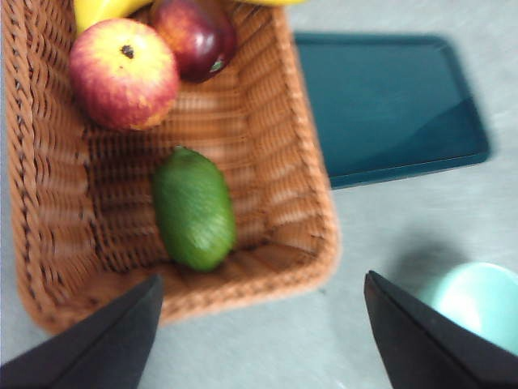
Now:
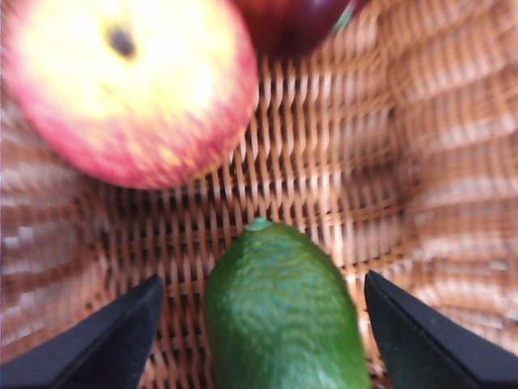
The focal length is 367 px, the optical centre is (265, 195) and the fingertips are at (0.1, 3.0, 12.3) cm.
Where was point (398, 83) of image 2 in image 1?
[248, 101]
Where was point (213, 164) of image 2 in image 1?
[158, 113]
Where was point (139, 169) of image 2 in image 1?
[128, 105]
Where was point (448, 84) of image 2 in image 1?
[267, 97]
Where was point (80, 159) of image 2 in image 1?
[102, 97]
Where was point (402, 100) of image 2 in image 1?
[250, 109]
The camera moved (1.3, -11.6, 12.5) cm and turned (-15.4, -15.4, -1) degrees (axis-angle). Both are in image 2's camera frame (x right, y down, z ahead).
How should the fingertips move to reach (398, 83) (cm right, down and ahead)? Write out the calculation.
In image 1: (248, 101)
Lens distortion: small
Without the rotation = (248, 101) rotated by (15.4, 15.4, 1) degrees = (355, -19)
Disparity in y = -19 - 83 = -102 px
Pixels from centre = -19 - 195 = -214 px
Depth = (focal length × move down - pixels from centre × move ahead) / disparity = (367 × (-11.6) - (-214) × 12.5) / (-102) = (-4257.2 - (-2675)) / (-102) = -1582.2 / (-102) = 15.5 cm
Right of the camera = (x - centre x) × depth / focal length = (398 - 265) × 15.5 / 367 = 5.6 cm
Down from the camera = (y - centre y) × depth / focal length = (83 - 195) × 15.5 / 367 = -4.7 cm
Offset = (right, down, depth) - fingertips = (5.6, -4.7, 15.5) - (0.1, 3.0, 12.3) = (5.5, -7.7, 3.2) cm
Is that point where the fingertips would close? no
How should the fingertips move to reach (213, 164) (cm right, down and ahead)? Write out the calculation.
In image 1: (158, 113)
Lens distortion: small
Without the rotation = (158, 113) rotated by (15.4, 15.4, 1) degrees = (257, 4)
Disparity in y = 4 - 164 = -160 px
Pixels from centre = 4 - 195 = -191 px
Depth = (focal length × move down - pixels from centre × move ahead) / disparity = (367 × (-11.6) - (-191) × 12.5) / (-160) = (-4257.2 - (-2387.5)) / (-160) = -1869.7 / (-160) = 11.7 cm
Right of the camera = (x - centre x) × depth / focal length = (213 - 265) × 11.7 / 367 = -1.7 cm
Down from the camera = (y - centre y) × depth / focal length = (164 - 195) × 11.7 / 367 = -1.0 cm
Offset = (right, down, depth) - fingertips = (-1.7, -1.0, 11.7) - (0.1, 3.0, 12.3) = (-1.8, -4.0, -0.6) cm
Is that point where the fingertips would close? no
